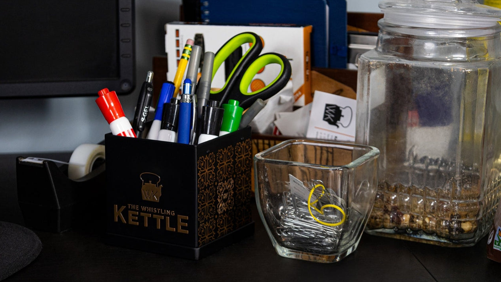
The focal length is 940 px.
distance between the white cardboard box @ <271, 41> and the blue notebook @ <286, 14>	35 millimetres
depth to the white cardboard box @ <271, 41>	875 millimetres
required jaw opening for the black pen cup @ <178, 194>	87 millimetres
the glass cup @ <315, 196> physical width	95 millimetres
the blue notebook @ <286, 14> or the black pen cup @ <178, 194> farther away	the blue notebook
depth of the glass cup @ <315, 196>	713 millimetres
